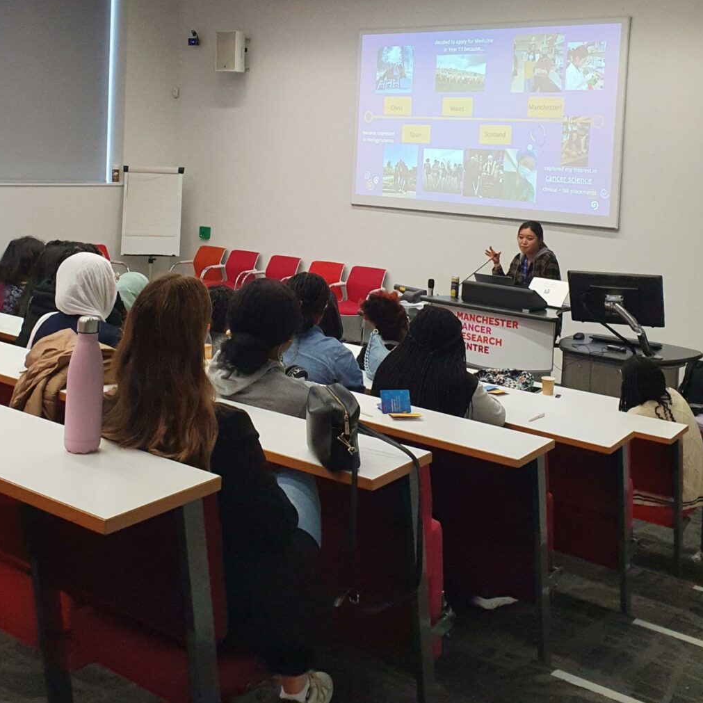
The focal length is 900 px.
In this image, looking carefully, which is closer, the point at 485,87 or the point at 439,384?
the point at 439,384

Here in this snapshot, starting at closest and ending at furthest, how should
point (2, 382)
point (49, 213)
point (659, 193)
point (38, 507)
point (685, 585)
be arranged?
point (38, 507), point (2, 382), point (685, 585), point (659, 193), point (49, 213)

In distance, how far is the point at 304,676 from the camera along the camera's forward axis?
83.3 inches

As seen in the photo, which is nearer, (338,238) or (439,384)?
(439,384)

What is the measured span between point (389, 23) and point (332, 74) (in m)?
0.71

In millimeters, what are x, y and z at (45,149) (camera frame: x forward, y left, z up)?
(8184, 2781, 1833)

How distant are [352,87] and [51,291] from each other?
4637mm

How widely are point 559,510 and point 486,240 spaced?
416 centimetres

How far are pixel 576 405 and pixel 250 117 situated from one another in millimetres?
5858

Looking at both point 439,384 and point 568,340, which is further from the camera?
point 568,340

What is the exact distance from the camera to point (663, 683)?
2.68m

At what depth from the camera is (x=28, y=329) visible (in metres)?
3.73

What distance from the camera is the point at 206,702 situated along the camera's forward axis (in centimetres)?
179

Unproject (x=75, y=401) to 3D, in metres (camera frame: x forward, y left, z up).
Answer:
(1.88, 0.58, -0.10)

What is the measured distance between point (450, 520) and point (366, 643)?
2.06 feet

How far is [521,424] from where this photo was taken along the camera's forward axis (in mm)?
2996

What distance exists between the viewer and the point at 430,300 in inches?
241

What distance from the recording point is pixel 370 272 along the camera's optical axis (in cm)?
765

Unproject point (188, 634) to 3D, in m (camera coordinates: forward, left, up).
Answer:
(1.75, 0.32, -0.55)

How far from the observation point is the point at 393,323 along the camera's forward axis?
12.6ft

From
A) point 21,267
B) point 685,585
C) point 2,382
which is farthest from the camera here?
point 21,267

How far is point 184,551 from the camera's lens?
1723 mm

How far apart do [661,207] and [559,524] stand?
3.75 metres
